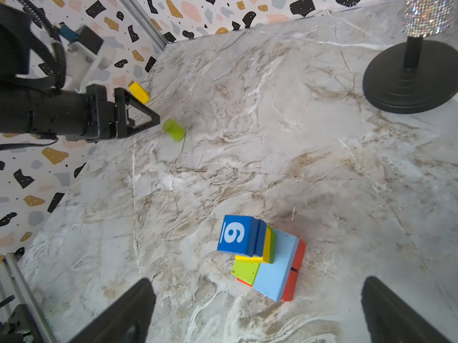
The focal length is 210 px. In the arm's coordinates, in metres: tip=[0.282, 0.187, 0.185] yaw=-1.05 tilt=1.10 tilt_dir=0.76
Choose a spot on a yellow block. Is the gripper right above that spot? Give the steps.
Yellow block: pixel (266, 258)
Where the gripper would land: (324, 304)
Error right in the image ≈ -0.036 m
Error up in the image ≈ 0.033 m
Image right, in the arm's axes = (cos(yaw), sin(yaw)) = (cos(-1.05), sin(-1.05)) = (0.498, -0.867)
Image up, in the arm's axes = (-sin(yaw), cos(yaw)) = (0.867, 0.498)
Move = error right * image right + error up * image up = -0.036 * (0.498, -0.867) + 0.033 * (0.867, 0.498) = (0.011, 0.048) m
Goal = tip + move = (0.282, 0.187) + (0.011, 0.048) = (0.293, 0.235) m
Distance to move = sqrt(0.011^2 + 0.048^2) = 0.049 m
Lined up (within 0.02 m)? 0.049 >= 0.02, so no
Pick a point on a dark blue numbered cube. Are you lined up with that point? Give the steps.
Dark blue numbered cube: pixel (240, 227)
Where the gripper would land: (324, 304)
Error right in the image ≈ -0.042 m
Error up in the image ≈ 0.051 m
Image right, in the arm's axes = (cos(yaw), sin(yaw)) = (cos(-1.05), sin(-1.05)) = (0.498, -0.867)
Image up, in the arm's axes = (-sin(yaw), cos(yaw)) = (0.867, 0.498)
Move = error right * image right + error up * image up = -0.042 * (0.498, -0.867) + 0.051 * (0.867, 0.498) = (0.023, 0.062) m
Goal = tip + move = (0.282, 0.187) + (0.023, 0.062) = (0.305, 0.249) m
Distance to move = sqrt(0.023^2 + 0.062^2) = 0.066 m
Lined up (within 0.02 m)? 0.066 >= 0.02, so no
